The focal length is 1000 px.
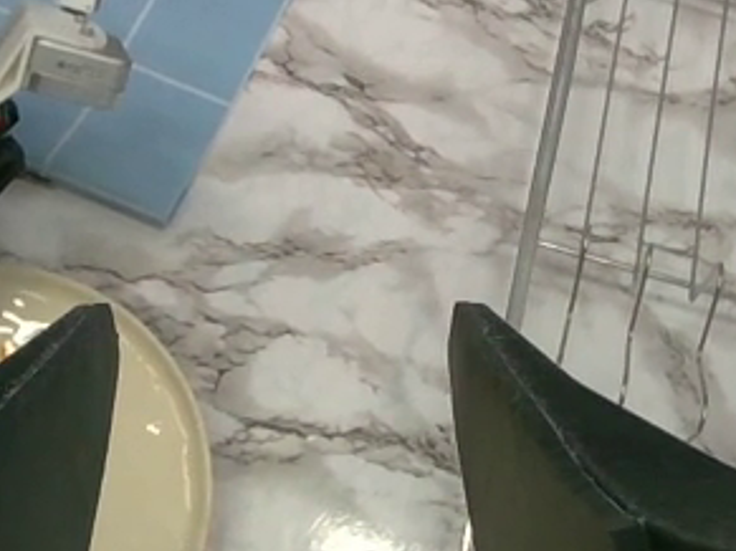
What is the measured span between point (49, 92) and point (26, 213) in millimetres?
129

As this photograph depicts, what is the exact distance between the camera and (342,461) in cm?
49.9

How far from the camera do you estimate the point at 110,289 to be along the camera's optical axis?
51.0 cm

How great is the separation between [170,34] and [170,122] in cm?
5.8

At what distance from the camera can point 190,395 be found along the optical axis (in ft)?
1.579

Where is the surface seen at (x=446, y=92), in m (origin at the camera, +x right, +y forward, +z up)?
(0.045, 0.571, 0.106)

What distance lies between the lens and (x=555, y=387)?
110 millimetres

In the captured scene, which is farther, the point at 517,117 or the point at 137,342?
the point at 517,117

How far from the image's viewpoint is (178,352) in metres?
0.506

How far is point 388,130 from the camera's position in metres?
0.559

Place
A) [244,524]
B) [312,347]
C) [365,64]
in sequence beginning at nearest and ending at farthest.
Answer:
[244,524]
[312,347]
[365,64]

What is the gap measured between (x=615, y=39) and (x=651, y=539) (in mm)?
567

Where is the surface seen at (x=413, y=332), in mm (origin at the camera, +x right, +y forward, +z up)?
(23, 524, -29)

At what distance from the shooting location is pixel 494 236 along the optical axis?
54.6 centimetres

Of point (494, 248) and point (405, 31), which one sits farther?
point (405, 31)

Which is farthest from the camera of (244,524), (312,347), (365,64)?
(365,64)

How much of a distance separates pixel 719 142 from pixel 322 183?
0.768 feet

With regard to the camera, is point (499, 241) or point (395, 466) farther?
point (499, 241)

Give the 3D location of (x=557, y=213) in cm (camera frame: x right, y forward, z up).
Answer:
(10.5, 55.6, 3.5)

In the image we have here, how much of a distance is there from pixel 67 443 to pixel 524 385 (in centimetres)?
5.5

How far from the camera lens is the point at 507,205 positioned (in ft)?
1.817

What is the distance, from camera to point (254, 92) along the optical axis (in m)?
0.556

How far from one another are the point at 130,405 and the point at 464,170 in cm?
22.1
